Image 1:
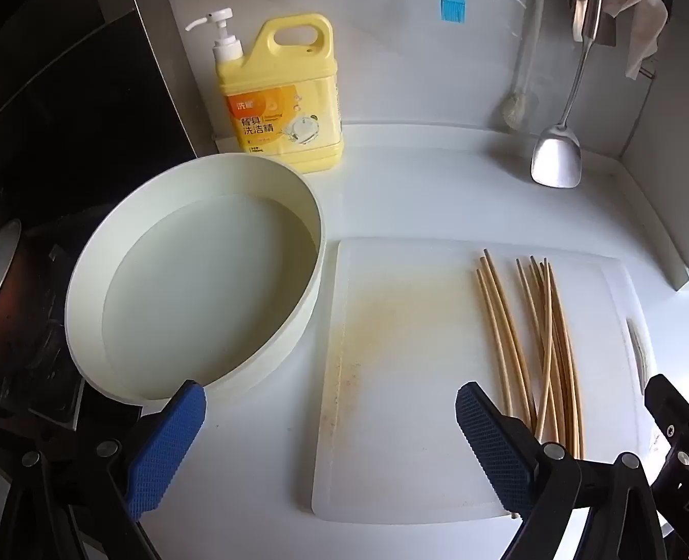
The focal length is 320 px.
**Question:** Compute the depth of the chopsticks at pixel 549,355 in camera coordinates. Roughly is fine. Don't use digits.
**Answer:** twenty-four centimetres

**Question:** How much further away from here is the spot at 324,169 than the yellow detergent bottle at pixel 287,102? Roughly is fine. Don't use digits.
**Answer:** ten centimetres

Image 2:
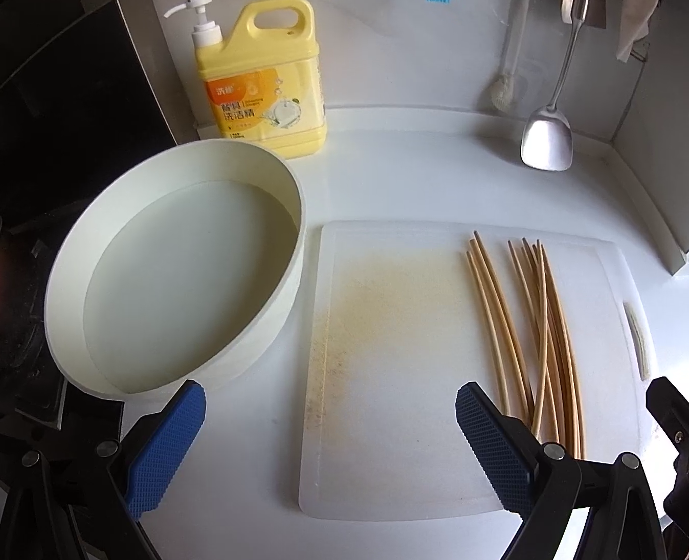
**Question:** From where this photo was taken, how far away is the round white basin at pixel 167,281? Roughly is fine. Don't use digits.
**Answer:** twenty-eight centimetres

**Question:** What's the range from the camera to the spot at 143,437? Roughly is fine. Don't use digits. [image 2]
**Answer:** six centimetres

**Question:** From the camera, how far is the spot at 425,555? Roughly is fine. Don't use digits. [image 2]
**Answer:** sixteen centimetres

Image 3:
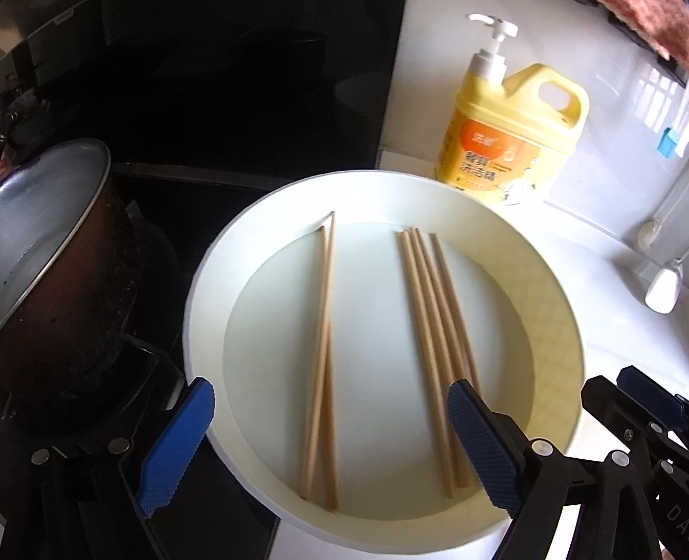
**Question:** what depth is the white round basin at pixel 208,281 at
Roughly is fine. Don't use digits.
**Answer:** nineteen centimetres

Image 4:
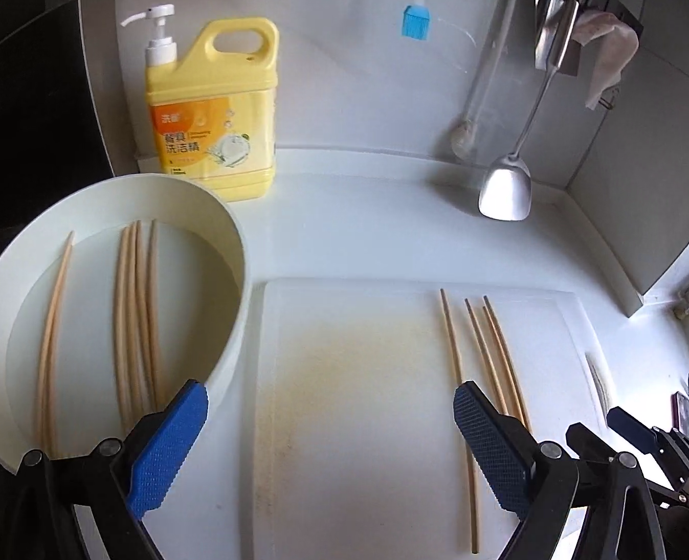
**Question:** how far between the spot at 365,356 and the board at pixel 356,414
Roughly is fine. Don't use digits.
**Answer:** five centimetres

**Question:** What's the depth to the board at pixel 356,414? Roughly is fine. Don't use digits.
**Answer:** twenty-one centimetres

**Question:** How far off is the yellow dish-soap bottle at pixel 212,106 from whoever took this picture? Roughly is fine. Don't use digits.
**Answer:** twenty-six centimetres

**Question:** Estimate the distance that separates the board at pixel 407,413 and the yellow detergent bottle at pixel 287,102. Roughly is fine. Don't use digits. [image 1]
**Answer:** thirty-five centimetres

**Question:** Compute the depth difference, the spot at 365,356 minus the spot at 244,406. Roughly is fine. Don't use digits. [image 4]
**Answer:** three centimetres

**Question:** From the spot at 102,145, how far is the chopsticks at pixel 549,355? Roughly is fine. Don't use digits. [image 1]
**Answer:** sixty-two centimetres

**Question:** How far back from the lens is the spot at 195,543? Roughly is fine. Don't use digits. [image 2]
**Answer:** seventeen centimetres

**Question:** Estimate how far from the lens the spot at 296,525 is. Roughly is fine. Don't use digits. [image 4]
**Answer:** sixteen centimetres

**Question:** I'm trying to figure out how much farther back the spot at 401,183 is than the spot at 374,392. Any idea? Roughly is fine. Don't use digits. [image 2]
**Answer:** thirteen centimetres

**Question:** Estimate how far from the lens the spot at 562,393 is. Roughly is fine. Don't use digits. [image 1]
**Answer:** twenty-two centimetres

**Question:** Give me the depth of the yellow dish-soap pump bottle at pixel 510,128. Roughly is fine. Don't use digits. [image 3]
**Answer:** twenty-four centimetres

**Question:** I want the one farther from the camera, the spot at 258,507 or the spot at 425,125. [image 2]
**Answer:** the spot at 425,125

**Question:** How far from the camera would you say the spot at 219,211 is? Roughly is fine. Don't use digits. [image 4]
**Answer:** twenty-four centimetres

